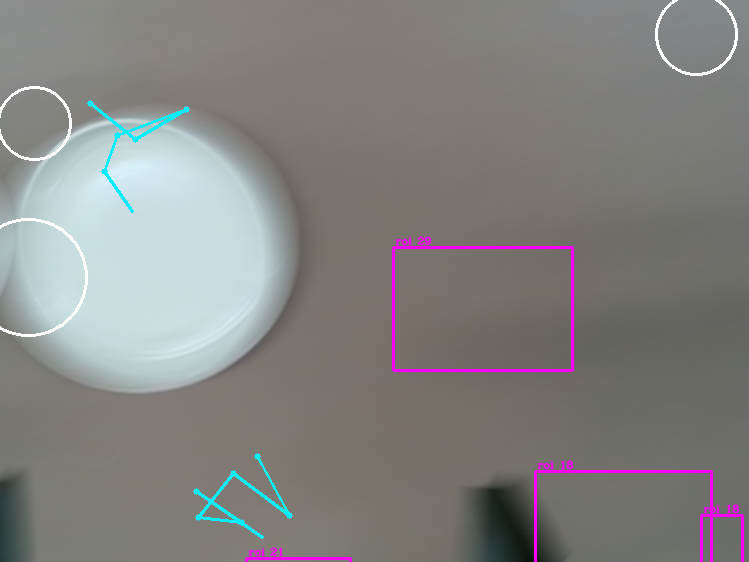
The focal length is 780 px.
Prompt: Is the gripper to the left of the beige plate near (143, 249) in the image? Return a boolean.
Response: False

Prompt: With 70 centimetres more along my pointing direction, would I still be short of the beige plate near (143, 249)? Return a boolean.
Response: False

